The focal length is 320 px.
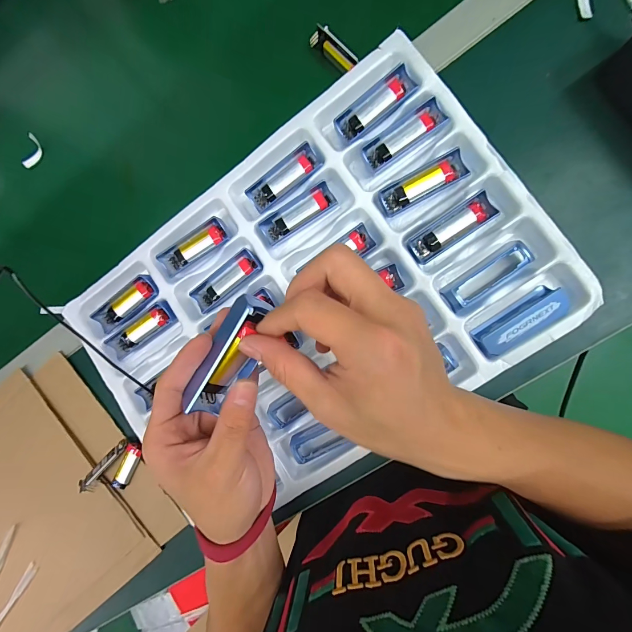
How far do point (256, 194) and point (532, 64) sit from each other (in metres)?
0.284

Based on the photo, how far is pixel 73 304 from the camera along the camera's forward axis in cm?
36.8

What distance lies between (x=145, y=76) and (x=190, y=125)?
15.2 cm

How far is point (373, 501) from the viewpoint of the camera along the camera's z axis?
0.957 ft

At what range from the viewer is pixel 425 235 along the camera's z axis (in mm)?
304

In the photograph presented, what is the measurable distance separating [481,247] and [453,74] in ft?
0.556

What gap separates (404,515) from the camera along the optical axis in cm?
26.5

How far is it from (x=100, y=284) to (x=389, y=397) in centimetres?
36.4

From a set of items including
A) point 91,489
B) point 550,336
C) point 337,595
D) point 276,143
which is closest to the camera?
point 337,595

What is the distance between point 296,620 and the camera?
222mm

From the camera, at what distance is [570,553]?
0.197 metres

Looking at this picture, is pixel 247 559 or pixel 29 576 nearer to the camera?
pixel 247 559

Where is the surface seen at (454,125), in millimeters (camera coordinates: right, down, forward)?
(127, -174, 293)

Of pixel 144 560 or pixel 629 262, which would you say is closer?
pixel 629 262

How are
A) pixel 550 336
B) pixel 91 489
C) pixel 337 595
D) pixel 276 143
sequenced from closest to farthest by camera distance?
pixel 337 595
pixel 550 336
pixel 276 143
pixel 91 489

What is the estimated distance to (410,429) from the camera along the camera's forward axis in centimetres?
15.3

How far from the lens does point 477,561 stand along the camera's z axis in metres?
0.198

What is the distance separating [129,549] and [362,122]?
0.533 m

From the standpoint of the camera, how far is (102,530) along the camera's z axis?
0.377 meters

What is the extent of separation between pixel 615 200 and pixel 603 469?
0.237m

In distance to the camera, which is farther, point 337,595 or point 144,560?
point 144,560

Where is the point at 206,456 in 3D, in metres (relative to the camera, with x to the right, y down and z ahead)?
(-0.066, 0.085, 0.193)

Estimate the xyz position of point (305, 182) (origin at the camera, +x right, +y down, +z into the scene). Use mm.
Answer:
(-11, -134, 321)
